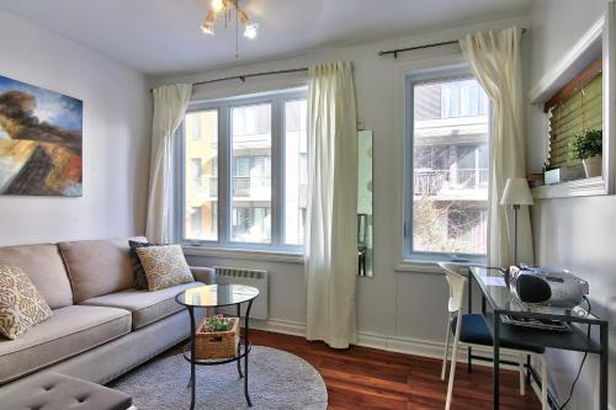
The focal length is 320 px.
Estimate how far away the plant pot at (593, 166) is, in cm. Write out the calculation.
Opposite edges: (592, 156), (592, 177)
True size ≈ 9.9 cm
Size in the image = 177 - 156 = 21 px
Distance = focal length · true size / size in the image = 320 · 9.9 / 21 = 150.9 cm
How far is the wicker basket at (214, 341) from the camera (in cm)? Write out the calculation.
Opposite edges: (195, 338), (240, 338)
True size ≈ 27.3 cm
Size in the image = 240 - 195 = 45 px
Distance = focal length · true size / size in the image = 320 · 27.3 / 45 = 194.1 cm
